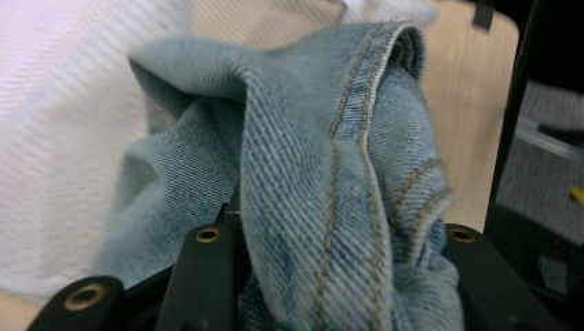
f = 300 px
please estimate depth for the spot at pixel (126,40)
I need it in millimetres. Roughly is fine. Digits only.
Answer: 272
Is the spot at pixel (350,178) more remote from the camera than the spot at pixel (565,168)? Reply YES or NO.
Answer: NO
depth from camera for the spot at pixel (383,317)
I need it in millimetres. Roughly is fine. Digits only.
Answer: 54
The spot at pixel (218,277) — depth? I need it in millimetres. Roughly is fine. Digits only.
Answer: 63
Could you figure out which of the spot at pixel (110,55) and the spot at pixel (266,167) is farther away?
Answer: spot at pixel (110,55)
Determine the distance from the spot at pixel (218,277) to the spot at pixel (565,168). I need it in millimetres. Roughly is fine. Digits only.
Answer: 1376
